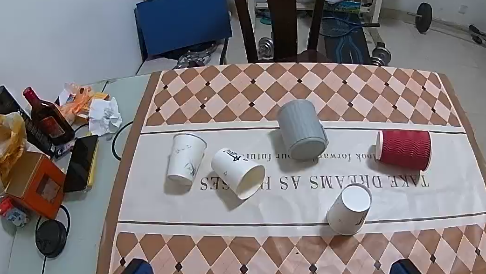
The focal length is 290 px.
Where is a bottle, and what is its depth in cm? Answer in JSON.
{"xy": [46, 122], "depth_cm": 56.3}
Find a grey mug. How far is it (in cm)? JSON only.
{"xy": [302, 136], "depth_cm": 52.8}
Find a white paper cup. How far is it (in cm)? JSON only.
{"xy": [187, 162], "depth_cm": 53.0}
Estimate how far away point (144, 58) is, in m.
1.28
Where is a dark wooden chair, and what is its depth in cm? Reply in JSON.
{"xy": [279, 5], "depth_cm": 105.7}
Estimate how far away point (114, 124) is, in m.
0.65
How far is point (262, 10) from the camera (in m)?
2.15
